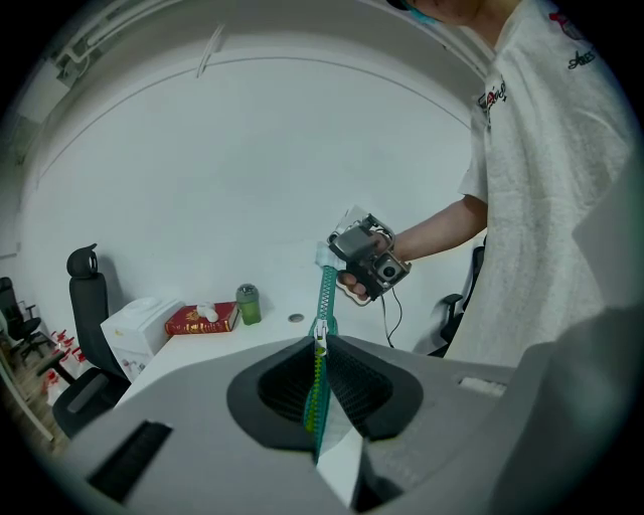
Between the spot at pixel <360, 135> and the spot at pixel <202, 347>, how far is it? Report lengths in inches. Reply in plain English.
That's roughly 44.6 inches.
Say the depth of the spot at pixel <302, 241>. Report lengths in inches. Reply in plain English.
Depth: 26.5 inches.
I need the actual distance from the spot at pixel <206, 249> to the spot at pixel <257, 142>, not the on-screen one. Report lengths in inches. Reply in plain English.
20.7 inches
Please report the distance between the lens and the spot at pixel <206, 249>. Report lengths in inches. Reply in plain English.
22.7 inches from the camera.
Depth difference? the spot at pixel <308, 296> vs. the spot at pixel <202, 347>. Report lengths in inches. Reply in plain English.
Roughly 13.1 inches.
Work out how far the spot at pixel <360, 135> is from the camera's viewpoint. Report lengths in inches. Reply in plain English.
Maybe 25.3 inches.
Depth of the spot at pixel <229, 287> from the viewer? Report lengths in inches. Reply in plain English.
About 24.7 inches.
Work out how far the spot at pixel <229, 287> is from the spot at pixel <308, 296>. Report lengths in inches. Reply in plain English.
It comes to 14.5 inches.
